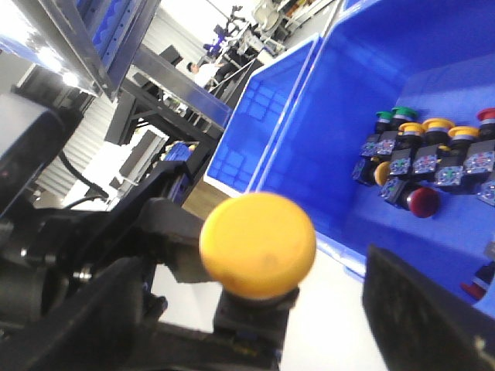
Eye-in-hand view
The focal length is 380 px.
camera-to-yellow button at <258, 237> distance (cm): 12
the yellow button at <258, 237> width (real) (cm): 4
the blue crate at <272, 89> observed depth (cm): 103
